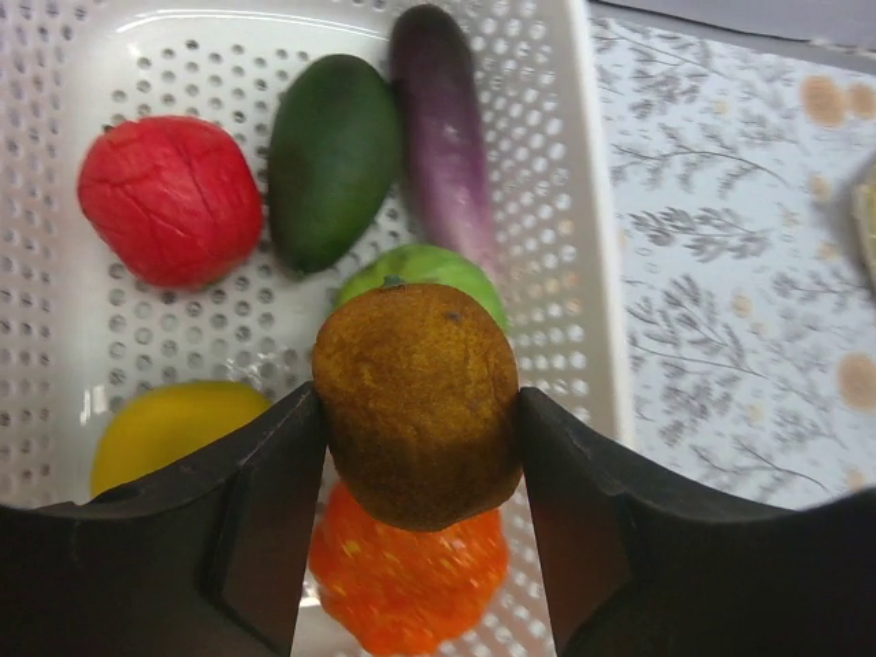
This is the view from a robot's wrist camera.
[request] Which way along the image's horizontal axis does the white basket near <89, 338> need to go to meet the brown toy food near <415, 368>? Pick left or right.
(A) right
(B) left
[reply] A
[request] What is the depth of the brown toy food near <415, 368> relative to the white basket near <89, 338>, as seen from the camera: closer or farther?
(A) farther
(B) closer
[reply] B
